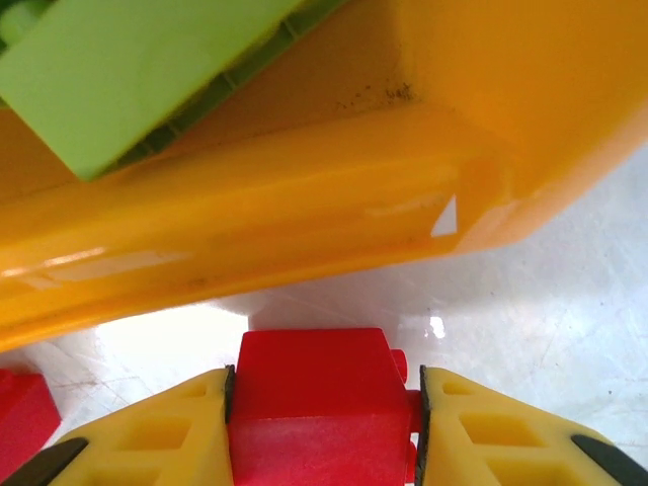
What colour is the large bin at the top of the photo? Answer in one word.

Orange

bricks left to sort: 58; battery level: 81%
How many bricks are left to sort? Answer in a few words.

58 bricks

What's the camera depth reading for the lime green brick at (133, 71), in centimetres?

5.5 cm

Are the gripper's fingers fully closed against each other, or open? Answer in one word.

Open

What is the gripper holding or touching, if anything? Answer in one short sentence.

The gripper is holding a red toy brick.

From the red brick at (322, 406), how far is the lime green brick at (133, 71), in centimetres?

6.5 cm

